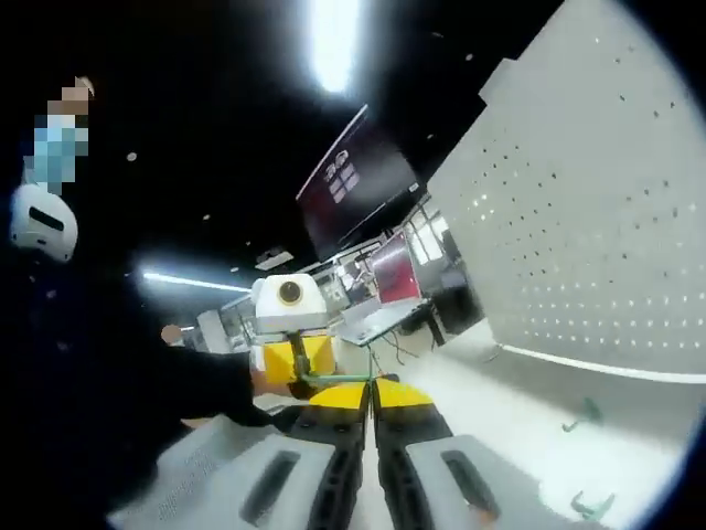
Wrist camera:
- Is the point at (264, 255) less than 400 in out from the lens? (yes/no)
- Yes.
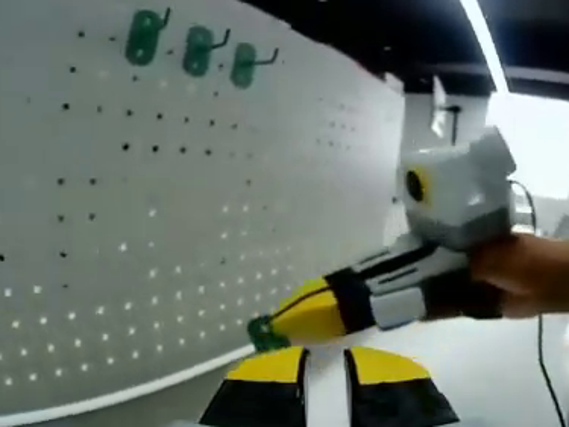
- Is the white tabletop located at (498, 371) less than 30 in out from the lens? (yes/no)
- Yes.
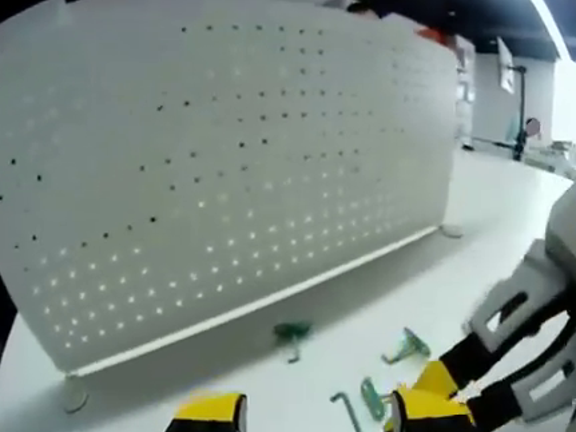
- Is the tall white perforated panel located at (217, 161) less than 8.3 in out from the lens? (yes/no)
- No.
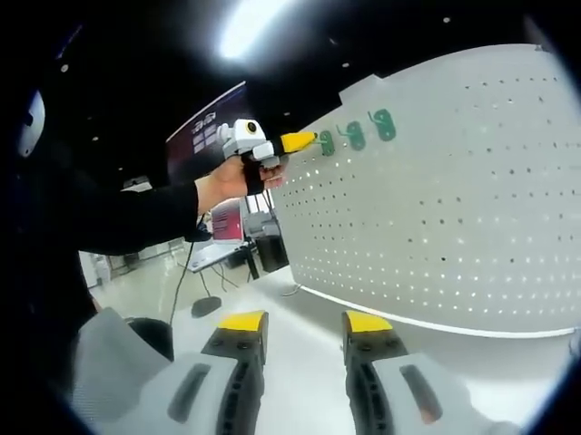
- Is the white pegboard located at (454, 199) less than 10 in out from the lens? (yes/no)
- Yes.
